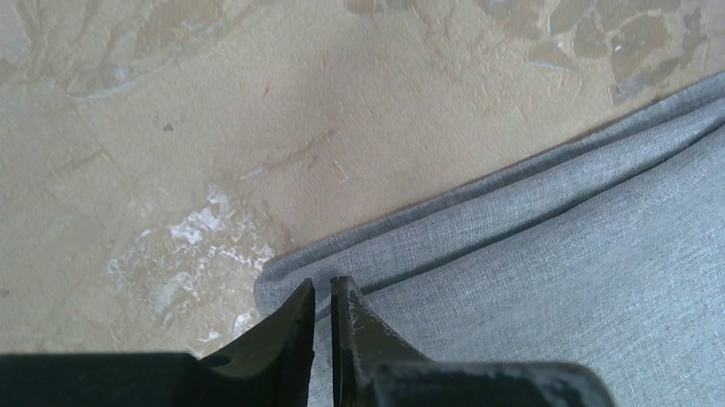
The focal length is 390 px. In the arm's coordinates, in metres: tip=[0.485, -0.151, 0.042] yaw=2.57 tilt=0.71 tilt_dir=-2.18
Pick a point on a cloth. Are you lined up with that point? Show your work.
Cloth: pixel (554, 264)
Going straight down, the gripper lands at: (329, 270)
Offset right in the image ≈ 0.102 m
Offset up in the image ≈ 0.002 m
Image right, in the arm's axes = (cos(yaw), sin(yaw)) = (cos(2.57), sin(2.57)) = (-0.841, 0.541)
Image up, in the arm's axes = (-sin(yaw), cos(yaw)) = (-0.541, -0.841)
Move = offset right * image right + offset up * image up = 0.102 * (-0.841, 0.541) + 0.002 * (-0.541, -0.841) = (-0.087, 0.053) m
Goal = tip + move = (0.485, -0.151) + (-0.087, 0.053) = (0.398, -0.098) m
Length of the move = sqrt((-0.087)^2 + 0.053^2) = 0.102 m
Lined up (within 0.02 m)? 0.102 >= 0.02, so no
